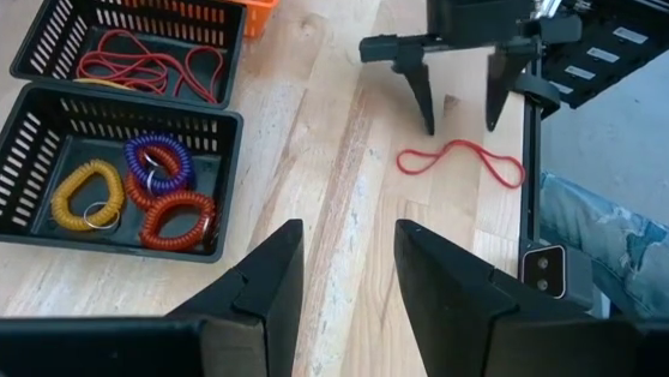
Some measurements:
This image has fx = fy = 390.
1. If someone said the camera shows the yellow elastic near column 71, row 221 on the gripper's left, would you agree or disagree?
A) agree
B) disagree
A)
2. If the camera were rotated 180 degrees about its viewing axis, would the yellow elastic appear to the left of the gripper?
A) no
B) yes
A)
